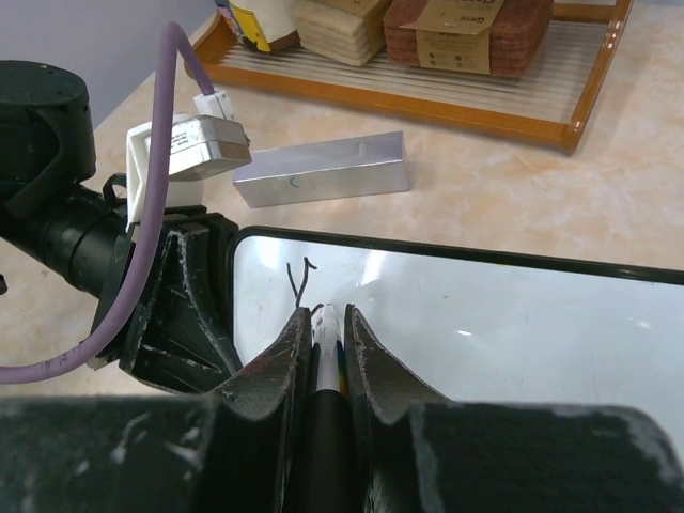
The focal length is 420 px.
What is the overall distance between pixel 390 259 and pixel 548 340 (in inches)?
3.14

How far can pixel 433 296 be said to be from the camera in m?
0.201

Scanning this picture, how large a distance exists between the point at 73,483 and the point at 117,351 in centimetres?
23.8

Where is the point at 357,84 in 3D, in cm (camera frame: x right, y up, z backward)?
(1.8, 20.3, -48.4)

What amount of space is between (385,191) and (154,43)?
511mm

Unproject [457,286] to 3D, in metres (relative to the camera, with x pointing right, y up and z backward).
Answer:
(0.054, -0.013, -0.196)

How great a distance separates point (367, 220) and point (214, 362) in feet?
0.677

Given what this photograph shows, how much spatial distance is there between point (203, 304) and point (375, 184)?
8.47 inches

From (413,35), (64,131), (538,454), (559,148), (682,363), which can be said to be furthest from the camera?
(413,35)

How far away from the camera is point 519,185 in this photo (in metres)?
0.374

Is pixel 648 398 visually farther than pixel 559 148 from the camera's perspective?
No

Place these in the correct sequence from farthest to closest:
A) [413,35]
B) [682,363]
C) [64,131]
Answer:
[413,35]
[64,131]
[682,363]

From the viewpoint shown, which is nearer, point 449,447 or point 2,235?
point 449,447

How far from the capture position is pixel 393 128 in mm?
447

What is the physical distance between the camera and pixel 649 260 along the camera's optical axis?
0.314 metres

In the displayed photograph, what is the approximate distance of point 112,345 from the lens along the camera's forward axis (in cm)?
23.8

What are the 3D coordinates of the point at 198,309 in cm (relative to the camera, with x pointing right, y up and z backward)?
(-8.1, -2.8, -23.4)

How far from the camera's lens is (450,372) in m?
0.203

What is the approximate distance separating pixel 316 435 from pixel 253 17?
0.536 m

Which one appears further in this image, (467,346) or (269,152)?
(269,152)

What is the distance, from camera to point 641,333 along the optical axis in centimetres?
17.1

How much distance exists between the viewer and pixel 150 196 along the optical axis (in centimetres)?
14.5

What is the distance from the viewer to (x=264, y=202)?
43.1 cm
